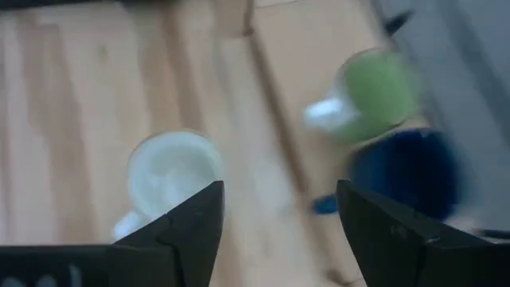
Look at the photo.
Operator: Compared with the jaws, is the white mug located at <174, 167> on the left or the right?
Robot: Left.
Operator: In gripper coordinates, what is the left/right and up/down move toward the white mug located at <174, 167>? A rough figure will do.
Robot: 9 cm to the left, 5 cm down.
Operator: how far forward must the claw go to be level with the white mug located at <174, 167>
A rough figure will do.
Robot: Approximately 13 cm.
